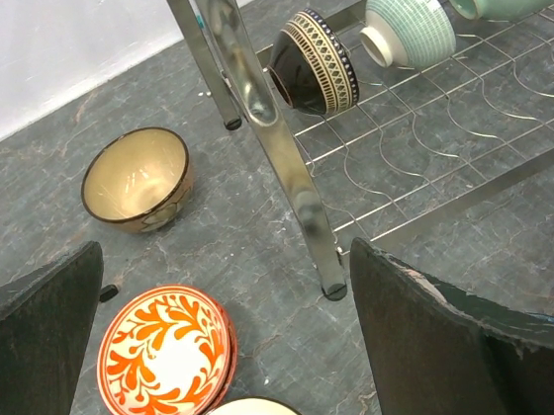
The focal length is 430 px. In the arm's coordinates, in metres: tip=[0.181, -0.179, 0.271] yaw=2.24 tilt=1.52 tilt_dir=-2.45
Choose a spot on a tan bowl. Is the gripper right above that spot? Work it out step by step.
Tan bowl: at (138, 184)
Where the gripper would land: (319, 398)
Gap right in the picture ≈ -0.185 m
Gap up in the picture ≈ 0.245 m
Picture right, in the arm's axes = (cos(yaw), sin(yaw)) = (cos(2.24), sin(2.24)) = (-0.620, 0.784)
Picture up, in the arm's axes = (-sin(yaw), cos(yaw)) = (-0.784, -0.620)
Move = gap right * picture right + gap up * picture up = -0.185 * (-0.620, 0.784) + 0.245 * (-0.784, -0.620) = (-0.077, -0.297) m
New position = tip + move = (0.181, -0.179) + (-0.077, -0.297) = (0.104, -0.476) m
Distance to move = sqrt((-0.077)^2 + (-0.297)^2) = 0.307 m
Lined up (within 0.02 m)? 0.307 >= 0.02, so no
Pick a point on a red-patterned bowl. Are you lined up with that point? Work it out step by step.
Red-patterned bowl: at (163, 374)
Where the gripper would land: (319, 398)
Gap right in the picture ≈ -0.131 m
Gap up in the picture ≈ 0.022 m
Picture right, in the arm's axes = (cos(yaw), sin(yaw)) = (cos(2.24), sin(2.24)) = (-0.620, 0.784)
Picture up, in the arm's axes = (-sin(yaw), cos(yaw)) = (-0.784, -0.620)
Move = gap right * picture right + gap up * picture up = -0.131 * (-0.620, 0.784) + 0.022 * (-0.784, -0.620) = (0.064, -0.116) m
New position = tip + move = (0.181, -0.179) + (0.064, -0.116) = (0.245, -0.295) m
Distance to move = sqrt(0.064^2 + (-0.116)^2) = 0.132 m
Lined up (within 0.02 m)? 0.132 >= 0.02, so no
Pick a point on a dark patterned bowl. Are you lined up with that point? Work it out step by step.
Dark patterned bowl: at (312, 71)
Where the gripper would land: (319, 398)
Gap right in the picture ≈ 0.041 m
Gap up in the picture ≈ 0.258 m
Picture right, in the arm's axes = (cos(yaw), sin(yaw)) = (cos(2.24), sin(2.24)) = (-0.620, 0.784)
Picture up, in the arm's axes = (-sin(yaw), cos(yaw)) = (-0.784, -0.620)
Move = gap right * picture right + gap up * picture up = 0.041 * (-0.620, 0.784) + 0.258 * (-0.784, -0.620) = (-0.228, -0.128) m
New position = tip + move = (0.181, -0.179) + (-0.228, -0.128) = (-0.047, -0.307) m
Distance to move = sqrt((-0.228)^2 + (-0.128)^2) = 0.261 m
Lined up (within 0.02 m)? 0.261 >= 0.02, so no
